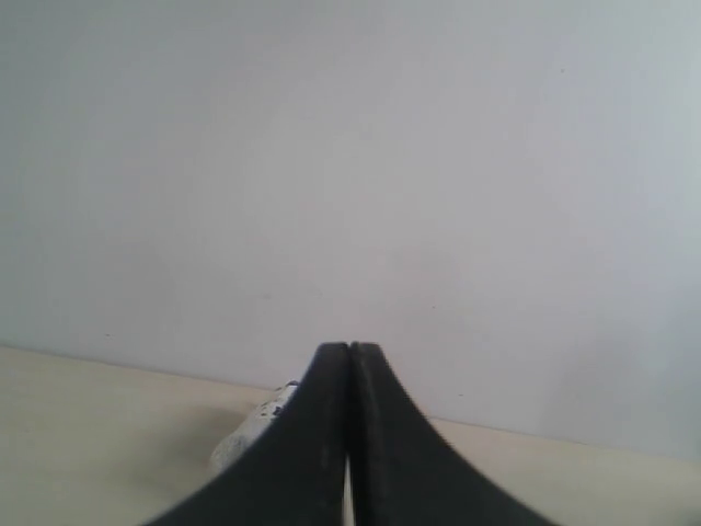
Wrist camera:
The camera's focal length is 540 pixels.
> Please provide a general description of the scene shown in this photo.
The photo shows a pale, light-coloured surface in front of a plain whitish wall. The dark gripper extends up from the bottom edge and partly hides a whitish object with dark markings that rests on the surface. A dark shape is also partly visible at the right edge.
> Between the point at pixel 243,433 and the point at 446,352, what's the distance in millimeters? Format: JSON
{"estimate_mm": 370}
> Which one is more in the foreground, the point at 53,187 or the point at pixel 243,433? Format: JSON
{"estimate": "point at pixel 243,433"}
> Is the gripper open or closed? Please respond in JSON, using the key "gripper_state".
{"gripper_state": "closed"}
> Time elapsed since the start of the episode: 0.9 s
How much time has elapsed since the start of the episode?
0.9 seconds
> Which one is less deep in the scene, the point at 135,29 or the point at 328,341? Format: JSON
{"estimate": "point at 135,29"}
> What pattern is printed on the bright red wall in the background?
The wall is not bright red but a plain whitish grey, and it bears no printed pattern.
